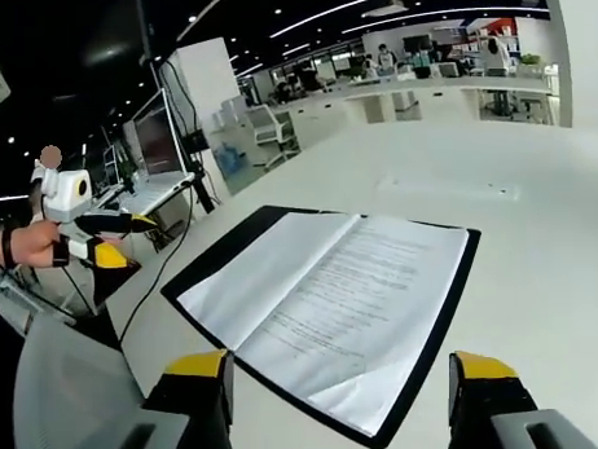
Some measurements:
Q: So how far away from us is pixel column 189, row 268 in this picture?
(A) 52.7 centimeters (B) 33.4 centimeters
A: (A)
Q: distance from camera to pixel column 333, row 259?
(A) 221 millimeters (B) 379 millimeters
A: (B)
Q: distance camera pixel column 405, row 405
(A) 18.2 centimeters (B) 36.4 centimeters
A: (A)
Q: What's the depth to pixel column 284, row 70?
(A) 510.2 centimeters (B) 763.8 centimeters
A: (A)
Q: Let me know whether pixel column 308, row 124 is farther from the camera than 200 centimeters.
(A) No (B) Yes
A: (B)
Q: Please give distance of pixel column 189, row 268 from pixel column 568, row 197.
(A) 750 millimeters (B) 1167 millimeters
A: (A)
